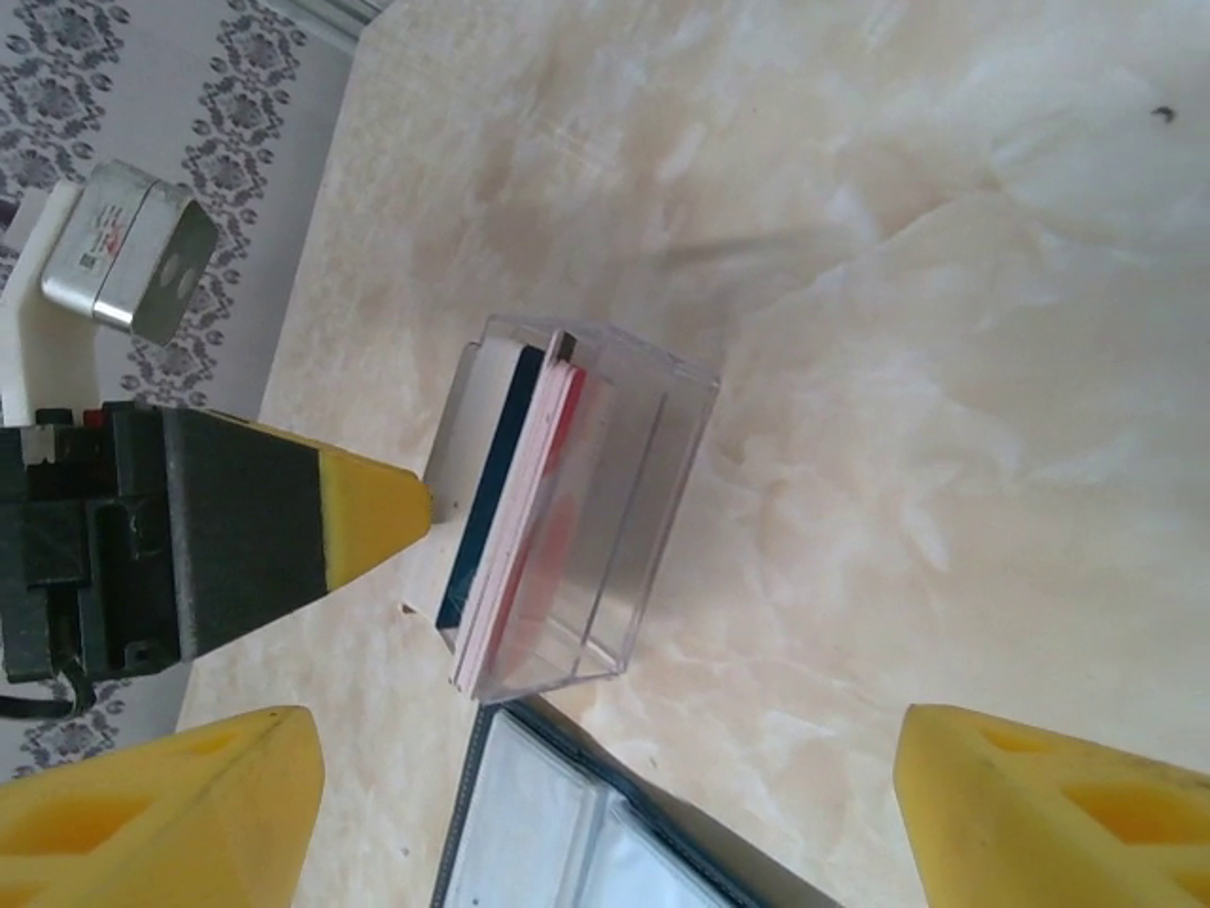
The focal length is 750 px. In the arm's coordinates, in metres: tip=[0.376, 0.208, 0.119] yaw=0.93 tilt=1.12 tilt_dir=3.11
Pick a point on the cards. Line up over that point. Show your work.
Cards: at (503, 502)
Going straight down, the gripper lands at: (990, 747)
Offset right in the picture ≈ -0.074 m
Offset up in the picture ≈ 0.058 m
Picture right, in the arm's axes = (cos(yaw), sin(yaw)) = (cos(0.93), sin(0.93)) = (0.598, 0.802)
Picture up, in the arm's axes = (-sin(yaw), cos(yaw)) = (-0.802, 0.598)
Move = offset right · picture right + offset up · picture up = -0.074 · (0.598, 0.802) + 0.058 · (-0.802, 0.598) = (-0.091, -0.025) m
Target = tip + move = (0.376, 0.208) + (-0.091, -0.025) = (0.285, 0.183) m
Length of the move = √((-0.091)² + (-0.025)²) = 0.094 m
Lined up before the move (within 0.02 m)? 0.094 ≥ 0.02, so no
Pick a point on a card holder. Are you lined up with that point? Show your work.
Card holder: at (549, 833)
Going straight down, the gripper lands at: (990, 747)
Offset right in the picture ≈ -0.141 m
Offset up in the picture ≈ -0.024 m
Picture right, in the arm's axes = (cos(yaw), sin(yaw)) = (cos(0.93), sin(0.93)) = (0.598, 0.802)
Picture up, in the arm's axes = (-sin(yaw), cos(yaw)) = (-0.802, 0.598)
Move = offset right · picture right + offset up · picture up = -0.141 · (0.598, 0.802) + (-0.024) · (-0.802, 0.598) = (-0.065, -0.127) m
Target = tip + move = (0.376, 0.208) + (-0.065, -0.127) = (0.311, 0.081) m
Length of the move = √((-0.065)² + (-0.127)²) = 0.143 m
Lined up (within 0.02 m)? 0.143 ≥ 0.02, so no
